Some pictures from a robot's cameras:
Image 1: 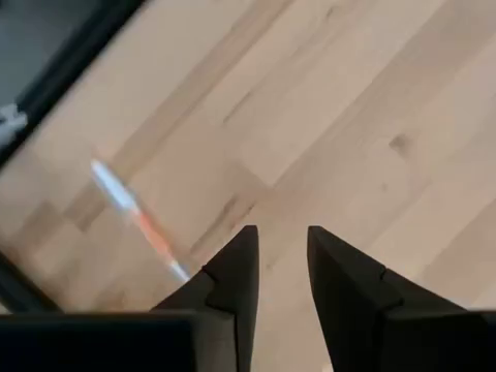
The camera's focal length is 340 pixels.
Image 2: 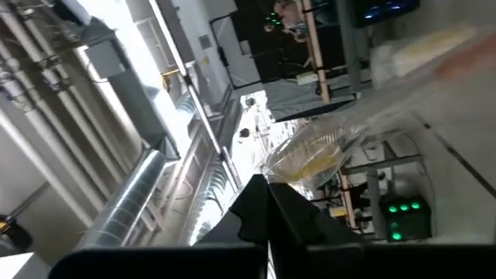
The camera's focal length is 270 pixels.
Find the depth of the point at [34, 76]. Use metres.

2.011 meters.

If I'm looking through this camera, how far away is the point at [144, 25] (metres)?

3.207 meters.

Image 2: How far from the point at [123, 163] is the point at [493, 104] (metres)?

2.997 meters.

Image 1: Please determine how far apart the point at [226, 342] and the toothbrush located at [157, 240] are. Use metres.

0.263 meters.

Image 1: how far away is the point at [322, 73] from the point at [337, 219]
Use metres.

0.125 meters.

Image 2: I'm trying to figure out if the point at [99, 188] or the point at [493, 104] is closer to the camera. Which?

The point at [493, 104].

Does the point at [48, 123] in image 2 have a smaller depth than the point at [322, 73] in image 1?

No.

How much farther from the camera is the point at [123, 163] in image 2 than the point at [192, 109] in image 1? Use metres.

2.506 meters.

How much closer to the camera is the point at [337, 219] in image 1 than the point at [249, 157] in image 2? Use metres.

4.668 meters.

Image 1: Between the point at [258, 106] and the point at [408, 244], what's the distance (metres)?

0.174 meters.

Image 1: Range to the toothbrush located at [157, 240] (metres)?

0.298 meters.

